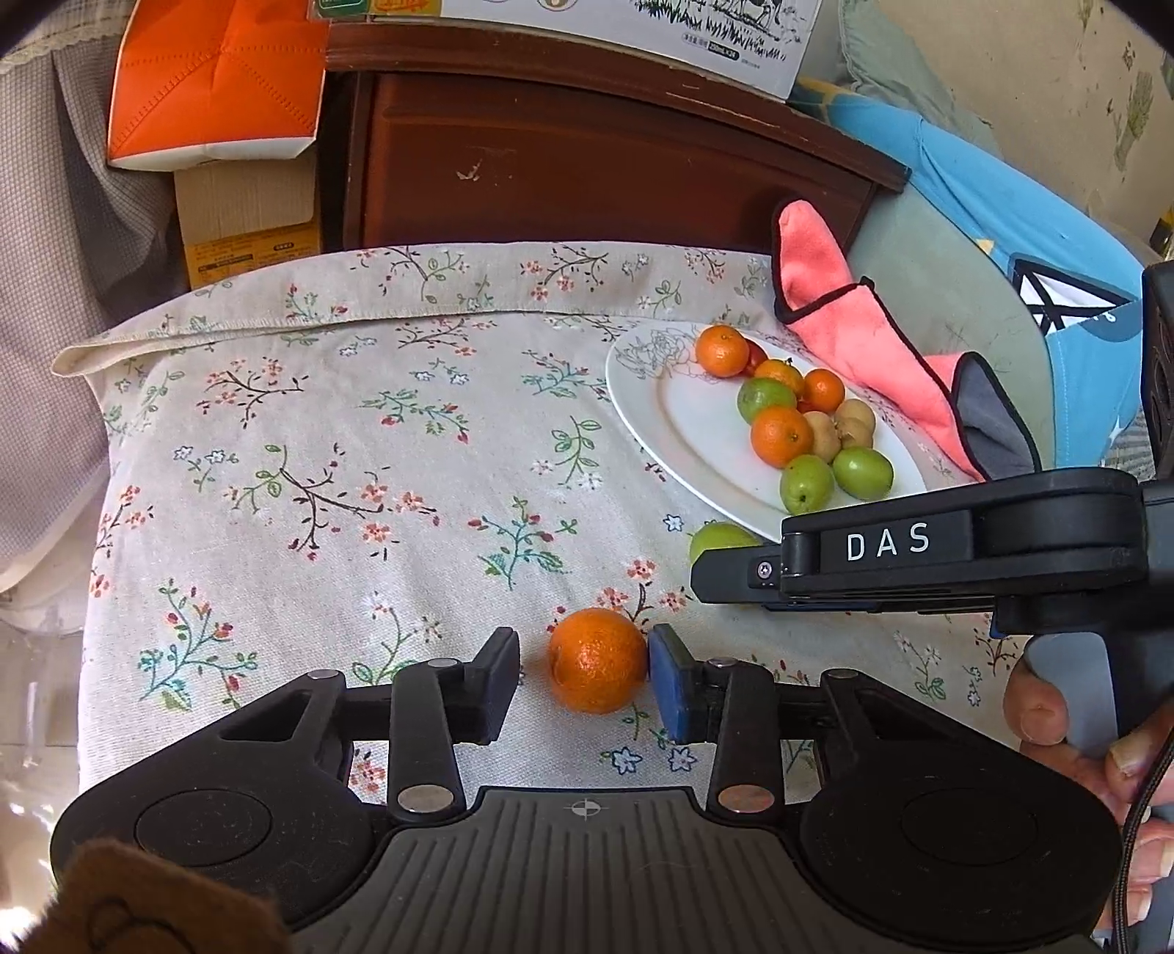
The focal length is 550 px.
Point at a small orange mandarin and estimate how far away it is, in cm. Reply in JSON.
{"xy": [598, 659], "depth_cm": 14.0}
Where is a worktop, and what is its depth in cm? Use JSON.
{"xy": [307, 470], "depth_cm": 20.5}
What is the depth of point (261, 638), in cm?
15.4
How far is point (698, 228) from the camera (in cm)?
38.3
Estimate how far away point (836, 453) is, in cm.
27.1
